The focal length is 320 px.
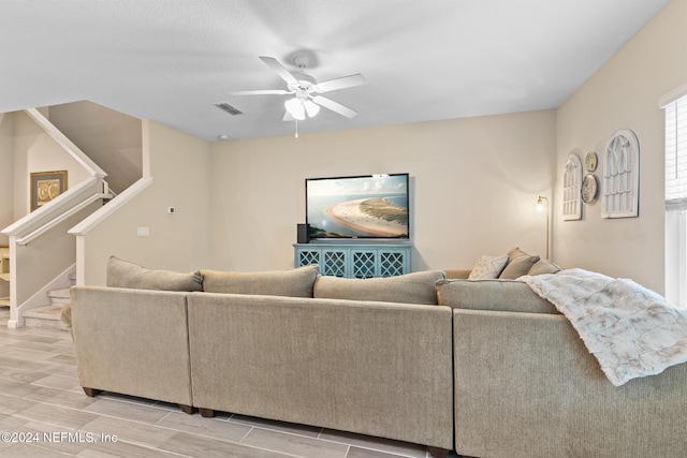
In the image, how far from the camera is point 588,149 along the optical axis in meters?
3.16

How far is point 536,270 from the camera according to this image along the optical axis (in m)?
2.19

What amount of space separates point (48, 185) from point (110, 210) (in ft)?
7.13

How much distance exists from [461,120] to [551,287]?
3.37 metres

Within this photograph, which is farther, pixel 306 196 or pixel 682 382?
pixel 306 196

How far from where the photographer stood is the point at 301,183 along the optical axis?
5.07m

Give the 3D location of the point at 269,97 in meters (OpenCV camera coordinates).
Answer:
(-0.81, -1.46, 3.57)

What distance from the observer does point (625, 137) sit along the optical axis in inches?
99.4

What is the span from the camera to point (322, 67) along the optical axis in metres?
2.89

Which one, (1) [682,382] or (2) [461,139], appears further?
(2) [461,139]

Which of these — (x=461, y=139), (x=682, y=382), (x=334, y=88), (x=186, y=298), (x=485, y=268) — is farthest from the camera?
(x=461, y=139)

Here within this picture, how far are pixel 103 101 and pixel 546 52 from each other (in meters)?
4.48

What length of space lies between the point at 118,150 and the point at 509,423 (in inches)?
241

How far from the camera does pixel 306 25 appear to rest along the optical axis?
2.28 m

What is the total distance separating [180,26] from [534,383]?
9.99 feet

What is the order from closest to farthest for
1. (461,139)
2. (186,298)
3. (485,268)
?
1. (186,298)
2. (485,268)
3. (461,139)

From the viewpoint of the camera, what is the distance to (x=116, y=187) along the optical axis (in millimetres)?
5246

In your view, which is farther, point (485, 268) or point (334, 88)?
point (485, 268)

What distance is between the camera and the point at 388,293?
174 cm

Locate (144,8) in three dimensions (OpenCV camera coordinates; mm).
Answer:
(-1288, -1430, 2096)

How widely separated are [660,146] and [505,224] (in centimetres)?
216

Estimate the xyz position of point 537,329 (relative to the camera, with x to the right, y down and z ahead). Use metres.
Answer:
(0.88, 0.46, 1.47)

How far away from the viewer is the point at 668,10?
2.05m
